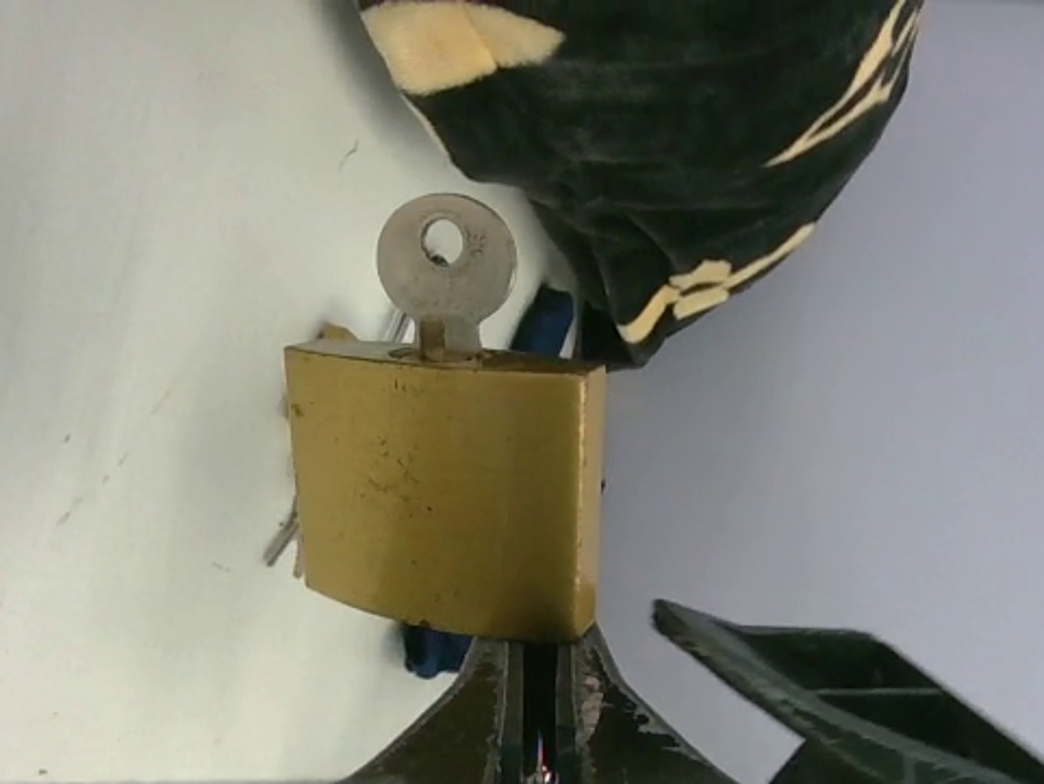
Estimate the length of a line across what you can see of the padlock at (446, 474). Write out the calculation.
True span: about 6.3 cm
Endpoints: (446, 196), (446, 630)
Span in the image = 630 - 196 = 434 px
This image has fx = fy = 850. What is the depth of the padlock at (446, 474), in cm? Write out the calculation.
Depth = focal length * true span / span in the image = 850 * 6.3 / 434 = 12.3 cm
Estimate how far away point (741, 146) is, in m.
0.366
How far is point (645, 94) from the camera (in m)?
0.319
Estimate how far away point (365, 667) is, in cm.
48.2
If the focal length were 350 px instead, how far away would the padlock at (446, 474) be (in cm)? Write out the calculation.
Depth = focal length * true span / span in the image = 350 * 6.3 / 434 = 5.1 cm
